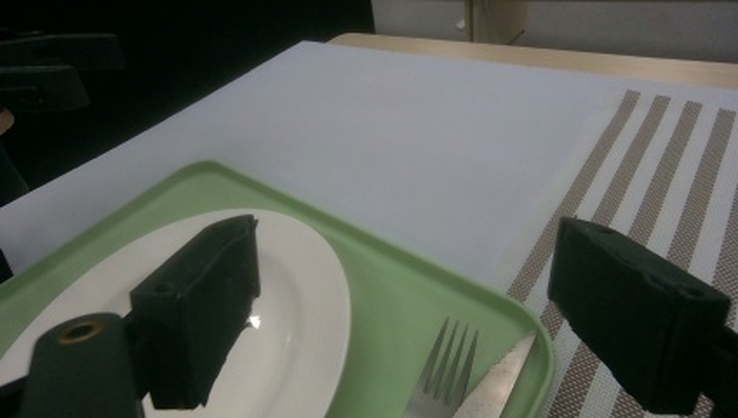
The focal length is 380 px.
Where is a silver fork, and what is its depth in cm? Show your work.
Pixel: (439, 394)
Endpoints: (425, 367), (467, 385)
Apparent span = √((467 - 425)² + (385 - 367)²) = 46 px
True span ≈ 2.3 cm
Distance from the camera = focal length × true span / apparent span = 380 × 2.3 / 46 = 19.0 cm
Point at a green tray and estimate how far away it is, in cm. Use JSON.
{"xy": [408, 293], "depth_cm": 24.1}
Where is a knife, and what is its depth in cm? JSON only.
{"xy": [484, 401], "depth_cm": 18.6}
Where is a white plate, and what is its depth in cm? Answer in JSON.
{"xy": [281, 373], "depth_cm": 21.8}
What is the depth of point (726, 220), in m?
0.23
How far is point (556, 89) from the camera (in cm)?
38.1
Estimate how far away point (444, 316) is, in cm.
22.4
